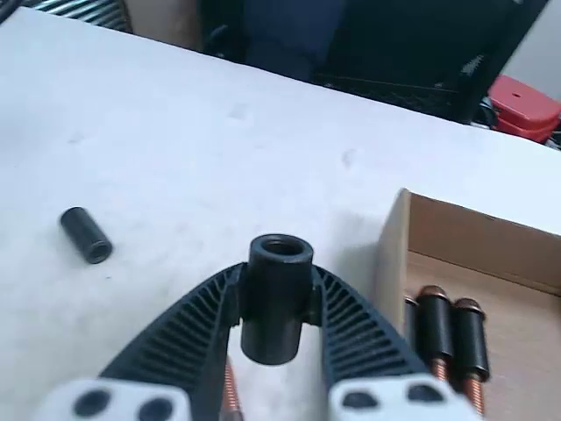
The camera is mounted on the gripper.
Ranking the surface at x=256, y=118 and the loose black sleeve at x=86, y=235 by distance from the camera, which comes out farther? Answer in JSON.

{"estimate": "surface at x=256, y=118"}

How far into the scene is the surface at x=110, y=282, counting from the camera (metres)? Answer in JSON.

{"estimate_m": 0.233}

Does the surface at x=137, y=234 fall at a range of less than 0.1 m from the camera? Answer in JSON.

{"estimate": false}

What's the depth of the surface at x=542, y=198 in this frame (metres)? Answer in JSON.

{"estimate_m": 0.369}

